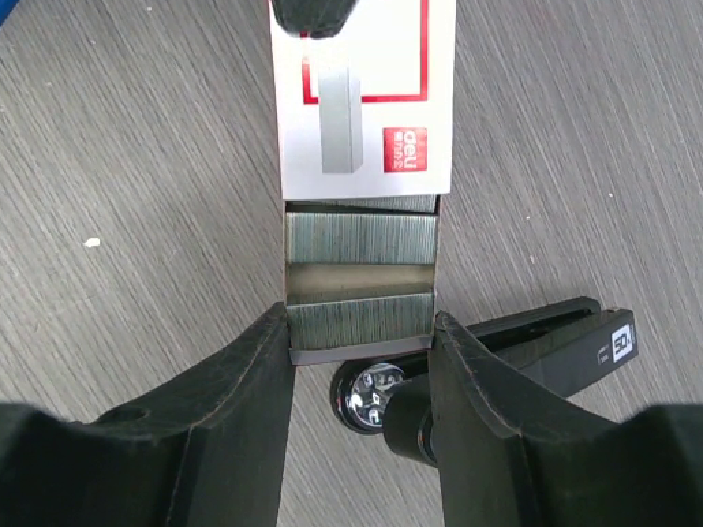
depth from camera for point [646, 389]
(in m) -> The depth is 0.304m.
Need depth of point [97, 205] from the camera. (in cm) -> About 21.1cm from the camera.
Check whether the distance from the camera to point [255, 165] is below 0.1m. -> no
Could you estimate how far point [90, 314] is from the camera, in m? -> Around 0.211m.
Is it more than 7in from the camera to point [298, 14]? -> no
